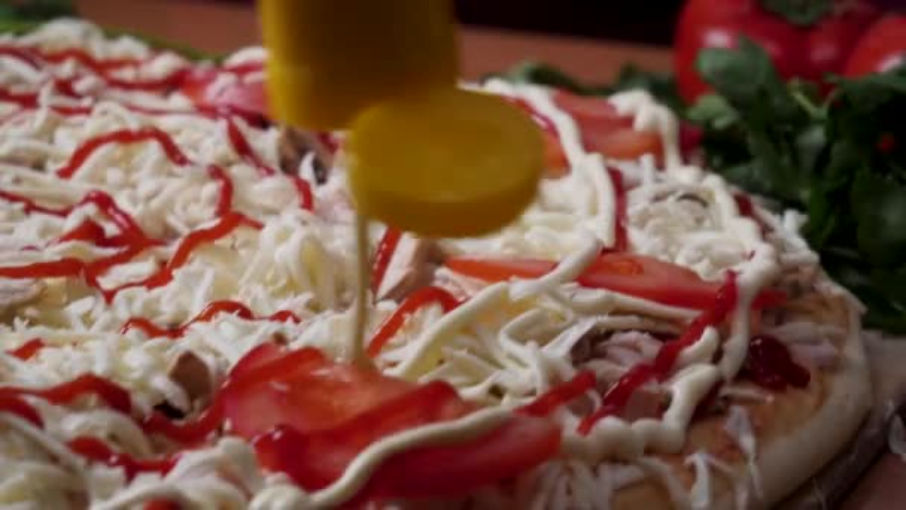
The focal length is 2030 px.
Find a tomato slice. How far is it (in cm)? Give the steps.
Position in the image: (614, 279)
Edges: (447, 261), (781, 294)
Apparent span = √((781 − 447)² + (294 − 261)²) = 336 px
Physical span ≈ 6.3 cm
Depth = focal length × physical span / apparent span = 2030 × 6.3 / 336 = 38.1 cm
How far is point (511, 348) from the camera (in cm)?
35.7
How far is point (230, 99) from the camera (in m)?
0.473
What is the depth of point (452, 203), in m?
0.305
